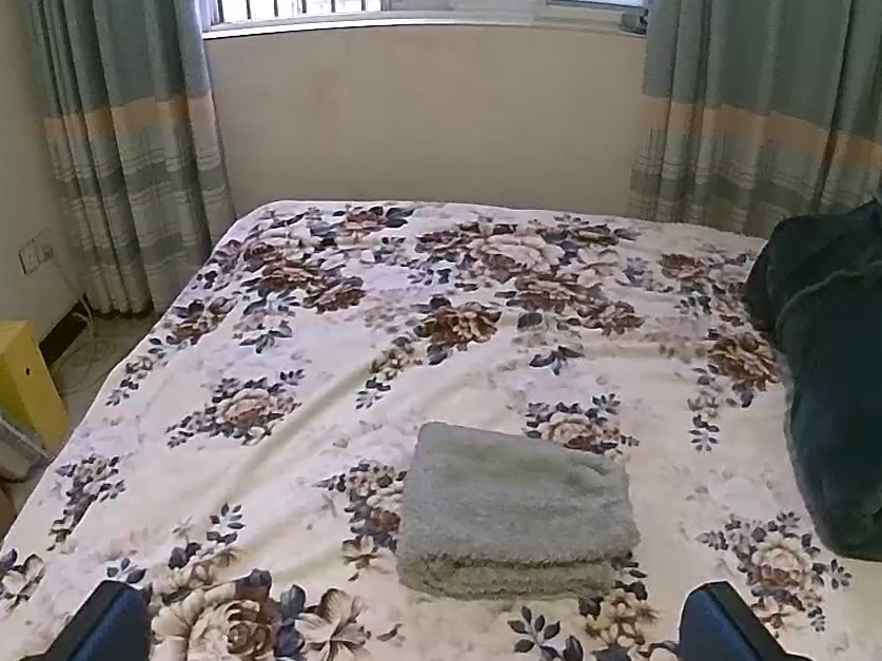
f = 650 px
Operator: Which thirds line could the yellow bin at (2, 377) reach without crossing the centre of the frame: right or left?
[A] right
[B] left
Robot: [B] left
Operator: Is the yellow bin at (2, 377) most distant from the left or right edge of the photo?
[A] right
[B] left
Robot: [A] right
